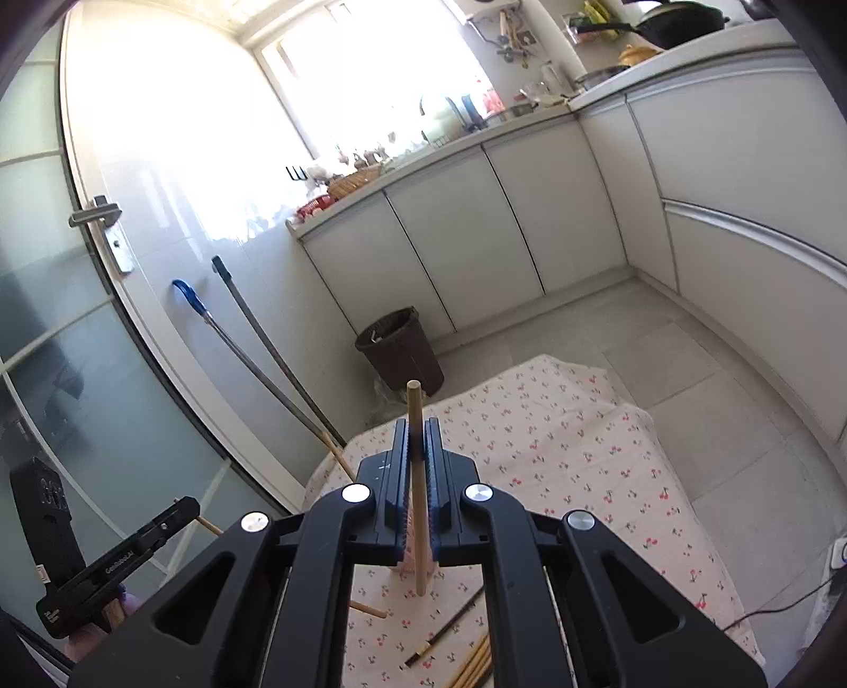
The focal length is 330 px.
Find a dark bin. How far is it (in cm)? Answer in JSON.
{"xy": [395, 345], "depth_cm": 110.0}
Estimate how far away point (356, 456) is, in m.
0.671
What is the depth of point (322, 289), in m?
1.282
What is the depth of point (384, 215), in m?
1.156
